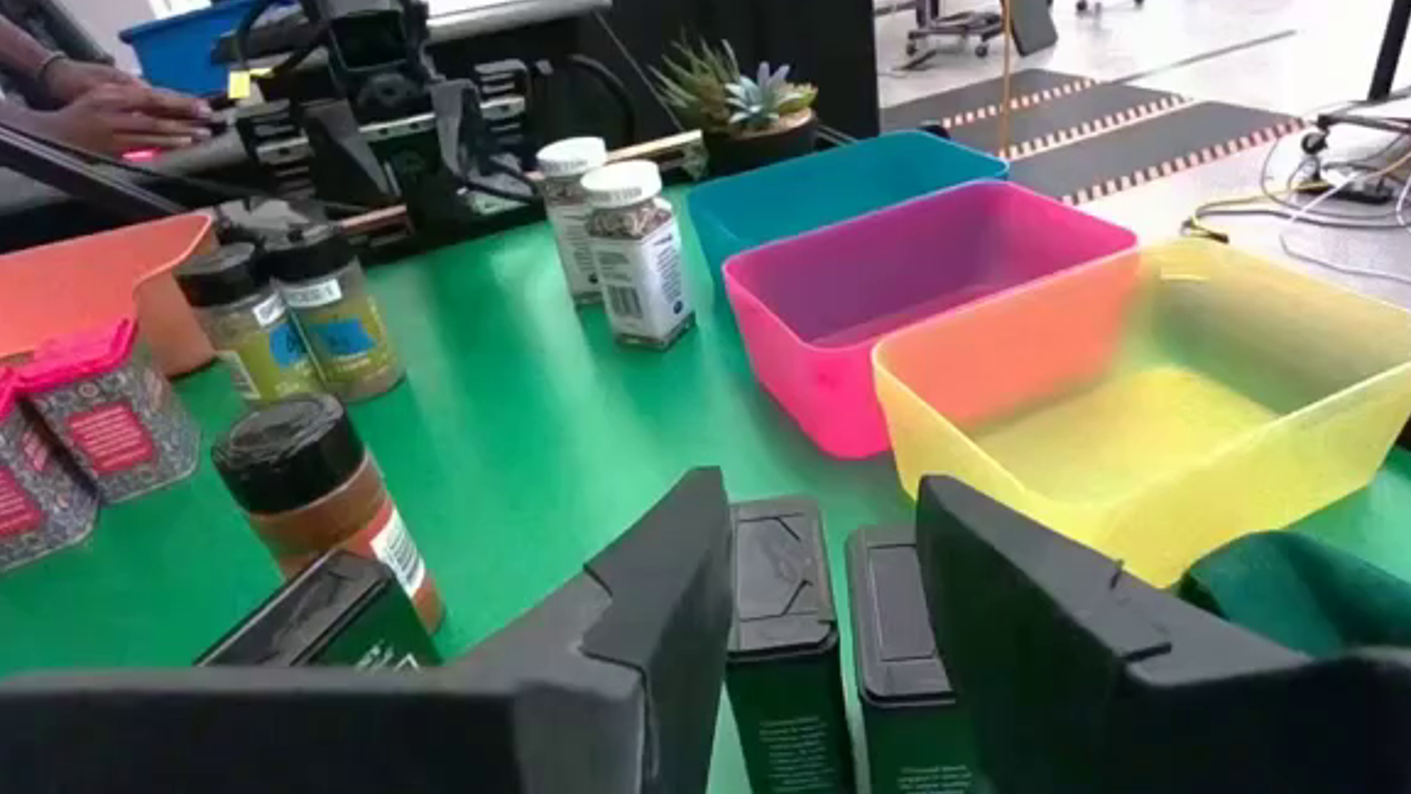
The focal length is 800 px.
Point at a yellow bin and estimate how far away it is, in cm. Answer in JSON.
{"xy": [1167, 398], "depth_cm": 38.3}
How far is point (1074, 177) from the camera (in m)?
2.989
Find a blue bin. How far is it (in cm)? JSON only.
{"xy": [797, 194], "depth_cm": 57.1}
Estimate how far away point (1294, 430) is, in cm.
26.7
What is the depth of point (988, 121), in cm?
367.0
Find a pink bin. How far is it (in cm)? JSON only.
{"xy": [841, 285], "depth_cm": 47.1}
